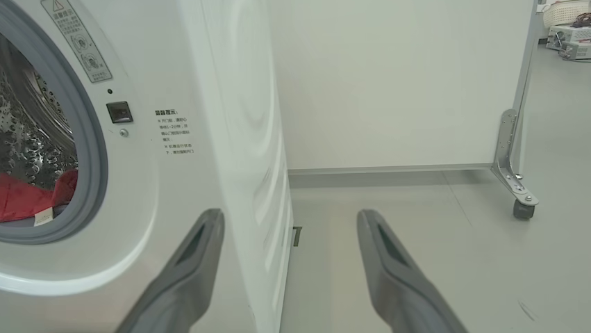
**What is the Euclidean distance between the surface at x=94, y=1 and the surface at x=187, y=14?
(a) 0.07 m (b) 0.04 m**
(a)

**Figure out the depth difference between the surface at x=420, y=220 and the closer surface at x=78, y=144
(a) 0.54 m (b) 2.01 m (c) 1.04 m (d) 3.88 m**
(a)

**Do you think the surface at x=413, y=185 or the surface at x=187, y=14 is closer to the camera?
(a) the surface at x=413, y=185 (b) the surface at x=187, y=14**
(b)

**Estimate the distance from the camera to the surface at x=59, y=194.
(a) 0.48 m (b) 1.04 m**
(a)

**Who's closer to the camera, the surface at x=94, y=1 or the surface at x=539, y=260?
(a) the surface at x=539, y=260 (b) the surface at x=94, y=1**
(b)

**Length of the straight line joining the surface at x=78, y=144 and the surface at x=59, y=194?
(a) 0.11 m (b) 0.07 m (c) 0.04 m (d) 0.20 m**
(d)

